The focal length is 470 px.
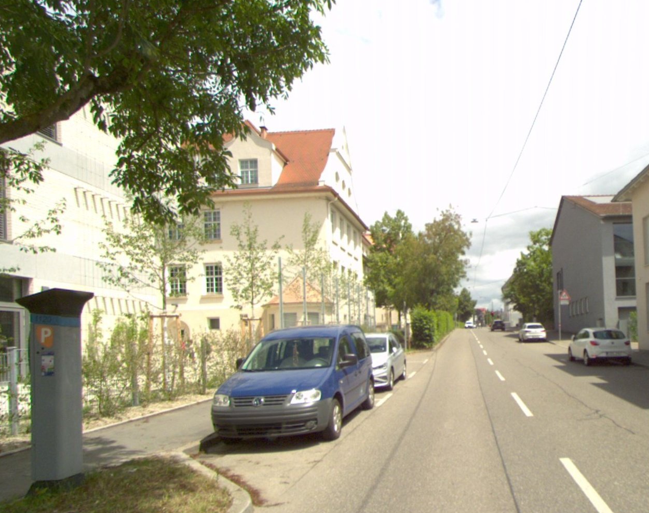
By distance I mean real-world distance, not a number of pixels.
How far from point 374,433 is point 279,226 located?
30.6 metres

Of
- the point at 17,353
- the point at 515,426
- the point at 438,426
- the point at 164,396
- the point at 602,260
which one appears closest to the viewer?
the point at 17,353

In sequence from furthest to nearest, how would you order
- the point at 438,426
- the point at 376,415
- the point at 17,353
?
the point at 376,415 > the point at 438,426 > the point at 17,353

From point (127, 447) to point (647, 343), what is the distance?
1951 centimetres

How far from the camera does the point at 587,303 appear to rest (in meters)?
34.5

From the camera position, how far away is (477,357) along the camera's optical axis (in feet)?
76.3

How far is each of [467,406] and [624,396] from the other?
146 inches

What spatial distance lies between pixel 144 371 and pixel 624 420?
30.1 feet

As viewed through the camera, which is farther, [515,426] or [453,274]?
[453,274]

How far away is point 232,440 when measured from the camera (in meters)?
6.69

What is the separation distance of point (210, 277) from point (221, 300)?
1951 millimetres

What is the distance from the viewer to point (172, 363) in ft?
37.2

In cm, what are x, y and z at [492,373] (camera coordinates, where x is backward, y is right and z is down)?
(-1575, 598, 410)

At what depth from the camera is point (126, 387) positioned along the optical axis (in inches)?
367

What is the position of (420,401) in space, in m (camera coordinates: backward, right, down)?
(-10.88, 2.29, 3.43)

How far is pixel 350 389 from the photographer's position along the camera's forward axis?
809 cm

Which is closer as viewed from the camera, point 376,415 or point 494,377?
point 376,415

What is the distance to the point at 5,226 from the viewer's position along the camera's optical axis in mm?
16734

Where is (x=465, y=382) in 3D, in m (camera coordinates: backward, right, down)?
(-13.72, 4.33, 3.80)

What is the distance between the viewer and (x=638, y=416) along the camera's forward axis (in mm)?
7070

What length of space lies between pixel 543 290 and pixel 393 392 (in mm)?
50248

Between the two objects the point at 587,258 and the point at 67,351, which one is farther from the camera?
the point at 587,258

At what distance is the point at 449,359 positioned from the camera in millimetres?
22876
